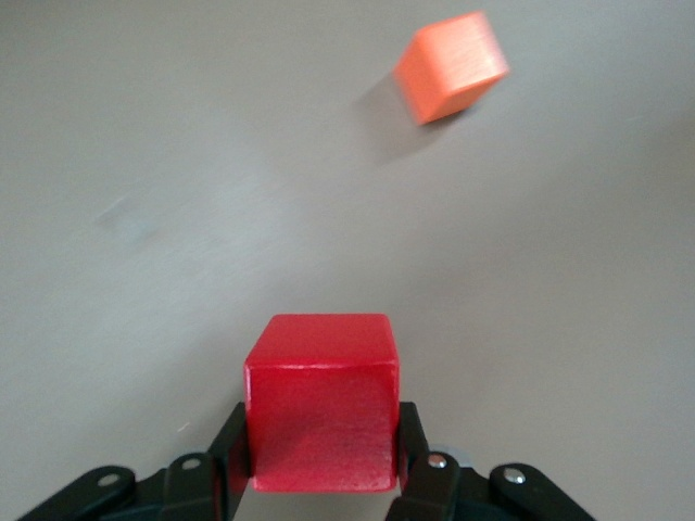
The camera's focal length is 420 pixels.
Which is nearer to us in this shot, the surface at [153, 360] or the surface at [209, 503]?
surface at [209, 503]
Give me the depth of the surface at [454, 385]. I need it in m. Leave out the unit.
0.306
What's the depth to the surface at [298, 379] (m)? Leave out the unit.
0.135
